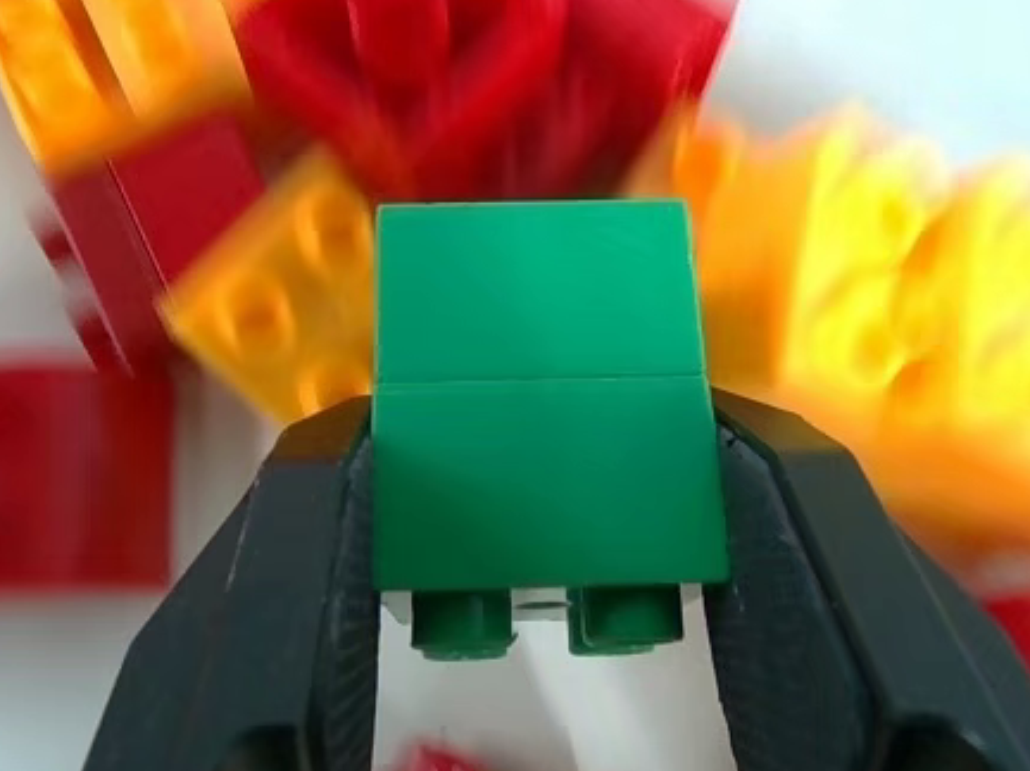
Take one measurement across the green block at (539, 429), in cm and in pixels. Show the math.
True size ≈ 3.2 cm
Endpoints: (371, 433), (714, 425)
Size in pixels = √((714 − 371)² + (433 − 425)²) = 343 px
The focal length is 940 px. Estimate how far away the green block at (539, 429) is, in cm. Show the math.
Depth = focal length × true size / size in pixels = 940 × 3.2 / 343 = 8.8 cm
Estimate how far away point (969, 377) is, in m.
0.11
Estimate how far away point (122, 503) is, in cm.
12.1
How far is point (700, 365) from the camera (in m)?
0.09
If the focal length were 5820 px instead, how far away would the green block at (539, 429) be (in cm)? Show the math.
Depth = focal length × true size / size in pixels = 5820 × 3.2 / 343 = 54.3 cm
